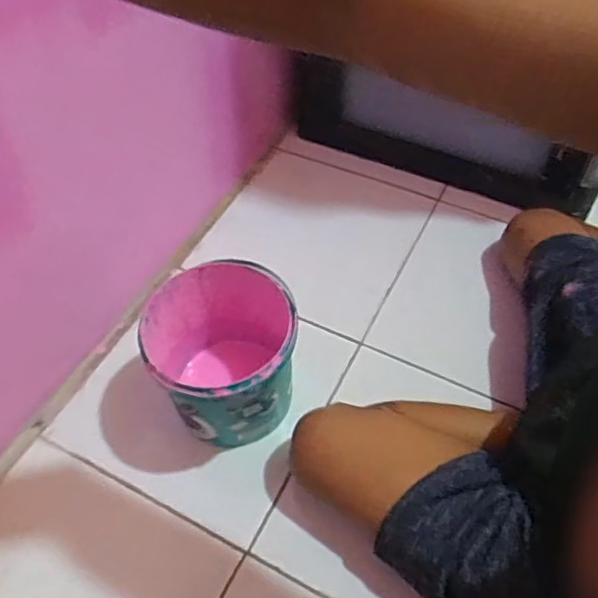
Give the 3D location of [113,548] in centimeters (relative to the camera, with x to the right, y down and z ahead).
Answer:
(-20.4, 27.5, 66.5)

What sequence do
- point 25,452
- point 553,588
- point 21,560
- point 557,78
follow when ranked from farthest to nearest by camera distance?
point 25,452 > point 21,560 > point 553,588 > point 557,78

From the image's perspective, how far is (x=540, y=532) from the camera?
54.7 cm

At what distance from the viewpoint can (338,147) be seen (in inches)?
39.47

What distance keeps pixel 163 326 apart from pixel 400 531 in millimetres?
330

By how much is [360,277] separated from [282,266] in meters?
0.119

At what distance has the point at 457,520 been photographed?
565 mm

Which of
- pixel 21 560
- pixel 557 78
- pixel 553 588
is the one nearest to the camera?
pixel 557 78

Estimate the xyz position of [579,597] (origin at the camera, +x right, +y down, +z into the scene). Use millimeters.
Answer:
(240, 255, 516)

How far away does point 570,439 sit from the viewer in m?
0.578

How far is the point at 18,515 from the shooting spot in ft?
2.238

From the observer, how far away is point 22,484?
701 mm

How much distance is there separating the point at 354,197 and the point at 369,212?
0.038 m

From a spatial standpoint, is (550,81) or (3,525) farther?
(3,525)

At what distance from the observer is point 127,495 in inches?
27.12

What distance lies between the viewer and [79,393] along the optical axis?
0.760 metres

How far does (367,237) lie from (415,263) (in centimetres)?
8.2

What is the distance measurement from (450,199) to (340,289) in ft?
0.734

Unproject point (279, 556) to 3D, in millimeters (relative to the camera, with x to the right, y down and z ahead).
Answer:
(-21, 275, 643)

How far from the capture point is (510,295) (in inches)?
31.57

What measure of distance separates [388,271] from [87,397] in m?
0.458

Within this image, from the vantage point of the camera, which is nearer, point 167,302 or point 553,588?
point 553,588

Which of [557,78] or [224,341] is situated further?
[224,341]
